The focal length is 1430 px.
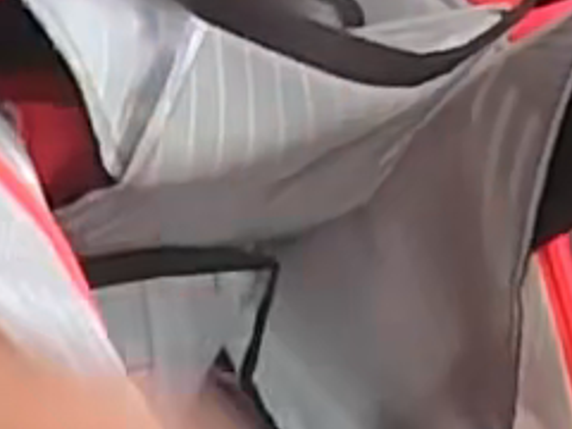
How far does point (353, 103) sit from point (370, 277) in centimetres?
12.6

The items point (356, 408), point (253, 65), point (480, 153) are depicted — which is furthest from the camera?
point (356, 408)

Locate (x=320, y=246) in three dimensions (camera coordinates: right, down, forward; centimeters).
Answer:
(1.3, 1.2, 51.9)

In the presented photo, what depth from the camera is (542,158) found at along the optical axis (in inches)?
17.81

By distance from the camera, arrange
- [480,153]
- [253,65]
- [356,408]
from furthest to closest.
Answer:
[356,408], [480,153], [253,65]

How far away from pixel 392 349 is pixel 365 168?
0.078 metres

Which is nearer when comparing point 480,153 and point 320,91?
point 320,91

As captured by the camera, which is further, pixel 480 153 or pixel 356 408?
pixel 356 408

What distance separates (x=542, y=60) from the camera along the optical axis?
1.462ft

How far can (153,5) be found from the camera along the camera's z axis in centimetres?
42.9

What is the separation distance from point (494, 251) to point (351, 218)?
58mm

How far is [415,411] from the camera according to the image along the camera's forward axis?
0.542 metres

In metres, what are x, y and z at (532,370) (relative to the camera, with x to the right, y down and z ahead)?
(0.096, 0.061, 0.558)

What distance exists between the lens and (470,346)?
1.692 ft

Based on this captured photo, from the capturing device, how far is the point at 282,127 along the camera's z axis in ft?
1.321

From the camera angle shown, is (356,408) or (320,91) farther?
(356,408)

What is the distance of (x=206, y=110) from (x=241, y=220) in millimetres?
94

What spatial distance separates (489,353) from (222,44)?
17.6cm

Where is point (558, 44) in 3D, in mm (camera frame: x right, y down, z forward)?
(85, -53, 440)

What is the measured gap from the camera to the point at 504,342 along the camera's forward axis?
50.6 cm

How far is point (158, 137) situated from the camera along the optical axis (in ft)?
1.291

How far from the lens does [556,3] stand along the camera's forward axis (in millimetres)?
437
